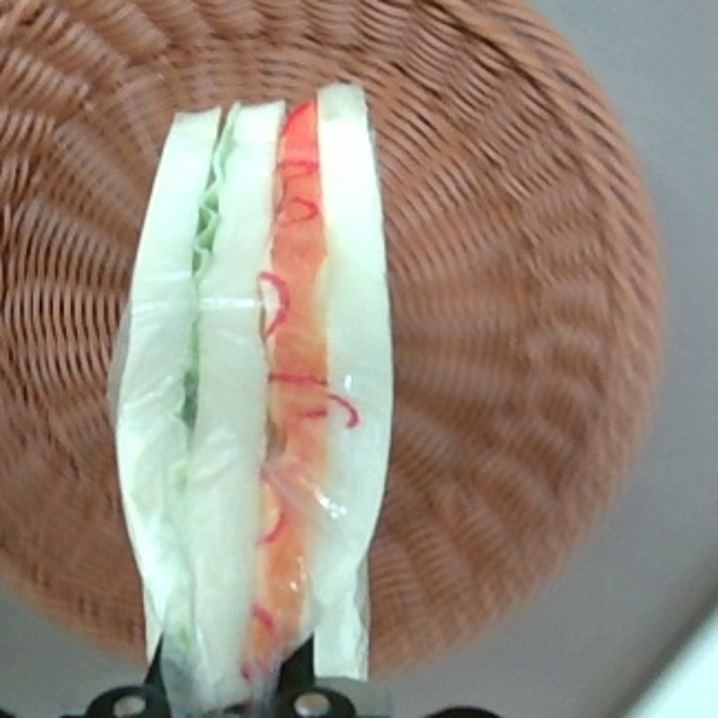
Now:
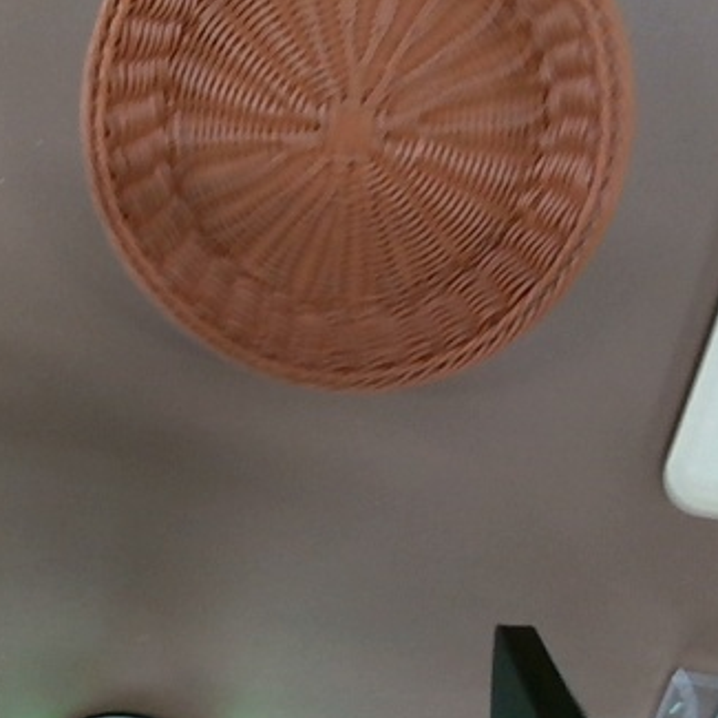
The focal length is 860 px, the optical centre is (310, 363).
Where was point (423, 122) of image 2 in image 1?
hidden
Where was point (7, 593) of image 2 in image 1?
out of view
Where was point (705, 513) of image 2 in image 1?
out of view
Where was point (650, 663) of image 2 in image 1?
out of view
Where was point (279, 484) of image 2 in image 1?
out of view
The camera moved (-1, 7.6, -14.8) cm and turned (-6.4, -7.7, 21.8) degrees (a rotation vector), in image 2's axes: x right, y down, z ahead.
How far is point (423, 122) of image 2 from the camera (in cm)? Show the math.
Same point in image 1: hidden, so can't triangulate
Estimated depth ≈ 49.3 cm
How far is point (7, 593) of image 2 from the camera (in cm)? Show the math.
Same point in image 1: out of view, so can't triangulate
Estimated depth ≈ 65.8 cm
